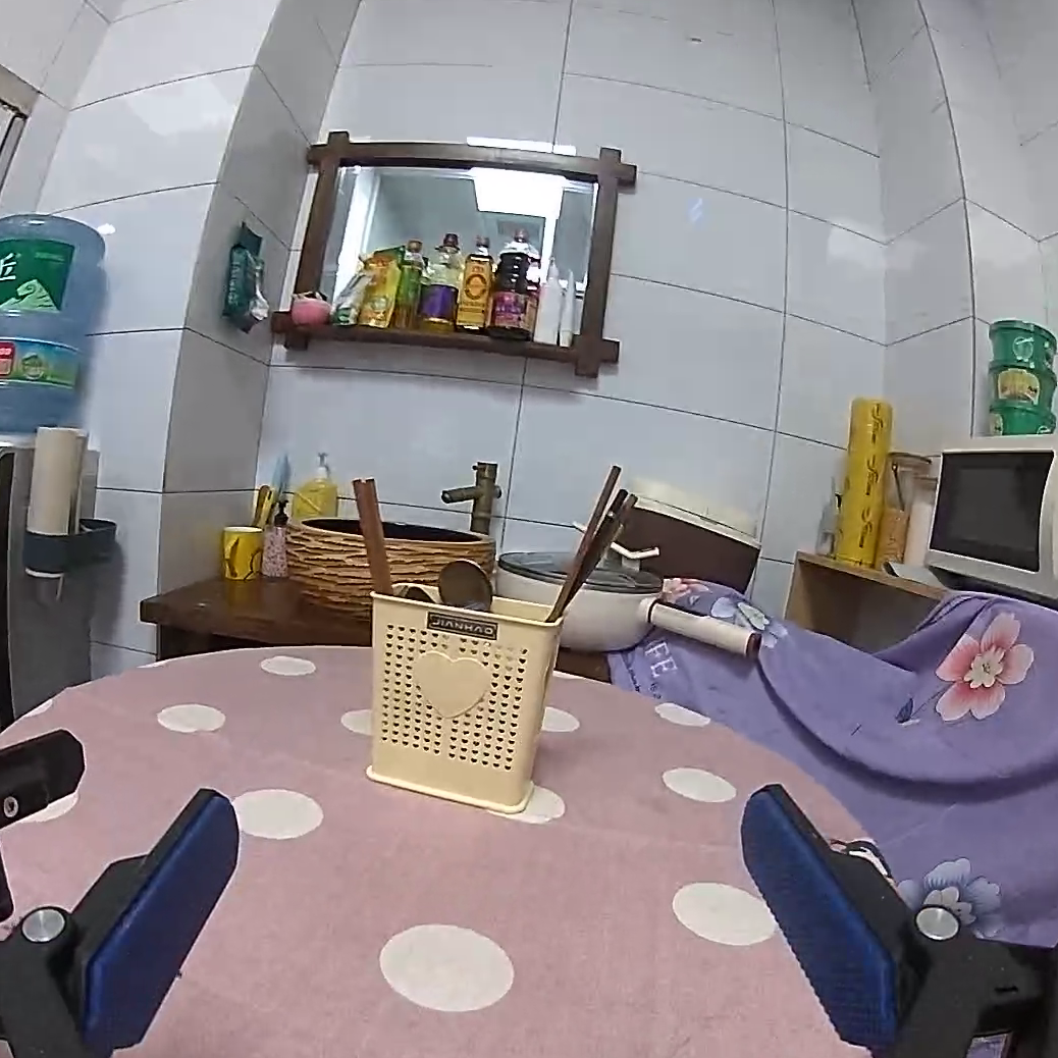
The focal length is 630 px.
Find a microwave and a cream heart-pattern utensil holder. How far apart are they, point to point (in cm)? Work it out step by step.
Microwave: at (1000, 527), depth: about 74.7 cm
Cream heart-pattern utensil holder: at (457, 711), depth: about 46.5 cm
Gap across the image: about 86.8 cm
Depth gap = 74.7 - 46.5 = 28.2 cm
Distance = sqrt(gap across the image^2 + depth gap^2) = sqrt(86.8^2 + 28.2^2) = 91.3 cm
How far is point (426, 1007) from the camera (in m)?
0.260
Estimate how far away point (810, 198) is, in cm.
117.6
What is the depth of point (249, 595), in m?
1.097
